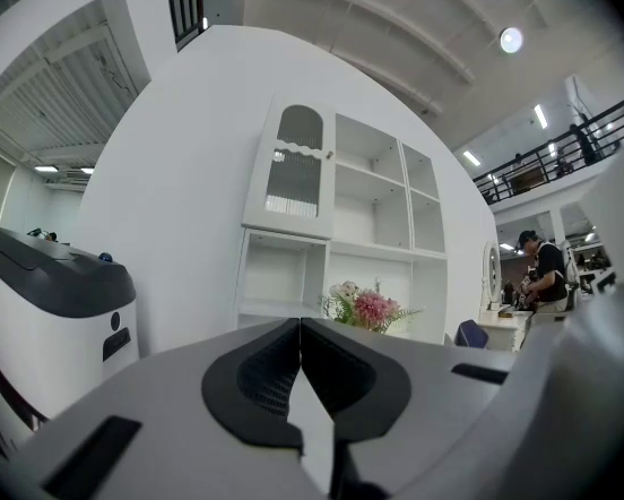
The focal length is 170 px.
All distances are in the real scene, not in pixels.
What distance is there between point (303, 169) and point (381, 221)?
1.785 ft

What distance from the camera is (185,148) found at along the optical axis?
25.71 inches

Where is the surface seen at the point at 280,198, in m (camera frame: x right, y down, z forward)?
(-0.099, -0.165, 0.527)

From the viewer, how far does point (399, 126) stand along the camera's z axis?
1218mm

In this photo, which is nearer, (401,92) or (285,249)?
(285,249)

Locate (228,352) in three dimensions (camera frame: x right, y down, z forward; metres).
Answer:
(-0.037, 0.047, 0.067)

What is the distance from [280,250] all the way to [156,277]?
57.0 centimetres

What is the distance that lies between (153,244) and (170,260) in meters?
0.113

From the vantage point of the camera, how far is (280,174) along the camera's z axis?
53.8cm

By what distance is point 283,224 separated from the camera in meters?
0.516

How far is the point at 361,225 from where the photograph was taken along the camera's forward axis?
92.0cm

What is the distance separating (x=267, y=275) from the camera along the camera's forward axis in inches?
28.76

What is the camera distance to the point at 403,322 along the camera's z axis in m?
0.959

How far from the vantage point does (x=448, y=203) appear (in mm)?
1287

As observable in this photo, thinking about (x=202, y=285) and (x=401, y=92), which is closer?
(x=202, y=285)

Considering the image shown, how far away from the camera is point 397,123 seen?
1.212 m

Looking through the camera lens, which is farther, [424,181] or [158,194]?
[424,181]

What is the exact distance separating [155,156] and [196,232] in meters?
0.496

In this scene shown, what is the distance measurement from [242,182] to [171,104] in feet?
2.537

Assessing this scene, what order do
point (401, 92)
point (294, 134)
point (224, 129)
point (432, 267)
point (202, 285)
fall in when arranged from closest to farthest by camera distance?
point (294, 134)
point (202, 285)
point (224, 129)
point (432, 267)
point (401, 92)

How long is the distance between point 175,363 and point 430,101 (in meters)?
5.512

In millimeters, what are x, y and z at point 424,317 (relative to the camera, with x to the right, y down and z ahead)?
(651, 395, 880)

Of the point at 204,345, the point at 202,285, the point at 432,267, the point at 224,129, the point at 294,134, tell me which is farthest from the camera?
the point at 432,267
